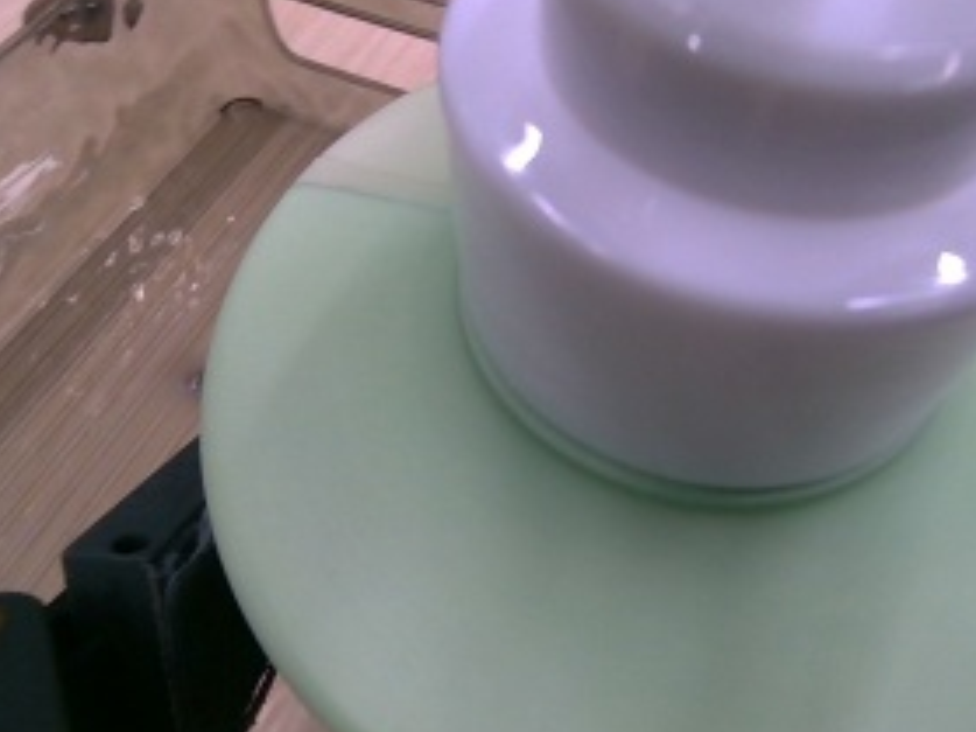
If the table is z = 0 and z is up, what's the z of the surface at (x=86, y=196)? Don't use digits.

twenty-one millimetres

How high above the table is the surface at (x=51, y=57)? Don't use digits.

sixty-seven millimetres

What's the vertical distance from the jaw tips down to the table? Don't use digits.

one hundred thirty-three millimetres

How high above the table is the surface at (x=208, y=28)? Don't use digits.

thirty-nine millimetres

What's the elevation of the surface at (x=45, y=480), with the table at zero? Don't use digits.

zero millimetres

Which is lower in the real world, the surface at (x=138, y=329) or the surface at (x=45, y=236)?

the surface at (x=138, y=329)

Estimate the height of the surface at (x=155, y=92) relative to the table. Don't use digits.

thirty-two millimetres

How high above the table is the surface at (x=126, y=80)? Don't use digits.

forty-three millimetres

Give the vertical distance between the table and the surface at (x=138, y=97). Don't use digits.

thirty-six millimetres

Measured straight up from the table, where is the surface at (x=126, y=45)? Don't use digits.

fifty-three millimetres

